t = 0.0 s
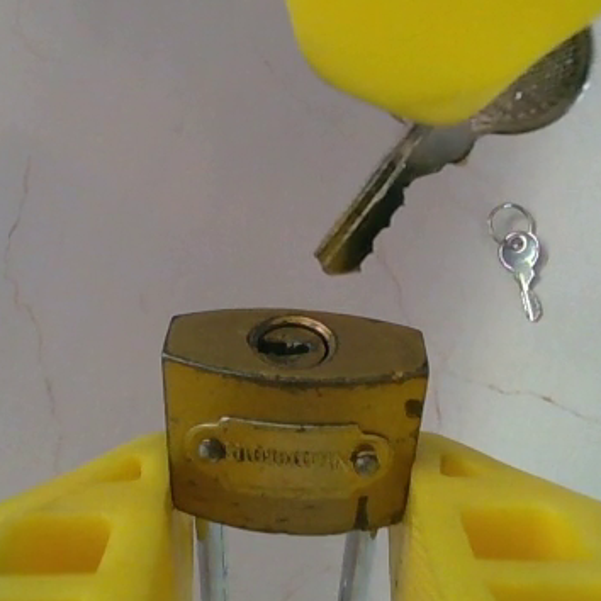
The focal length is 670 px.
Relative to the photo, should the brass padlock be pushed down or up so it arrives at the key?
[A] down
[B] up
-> [B] up
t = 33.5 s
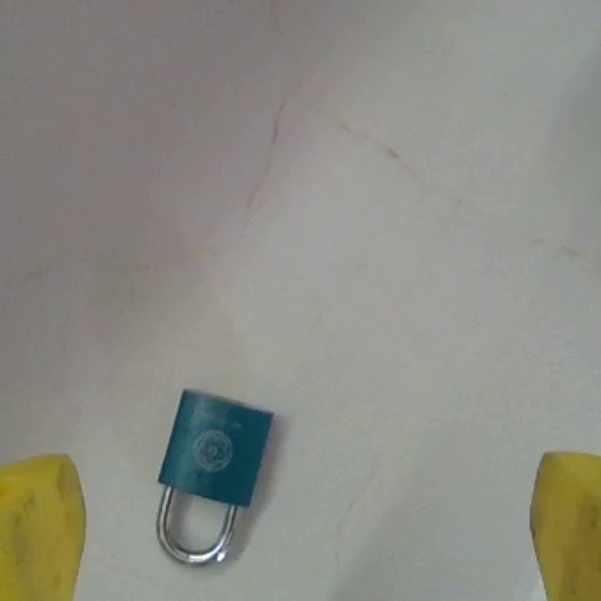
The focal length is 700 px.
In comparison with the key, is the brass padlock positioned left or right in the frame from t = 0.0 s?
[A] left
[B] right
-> [A] left
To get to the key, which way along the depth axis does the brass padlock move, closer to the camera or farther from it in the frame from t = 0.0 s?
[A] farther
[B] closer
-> [A] farther
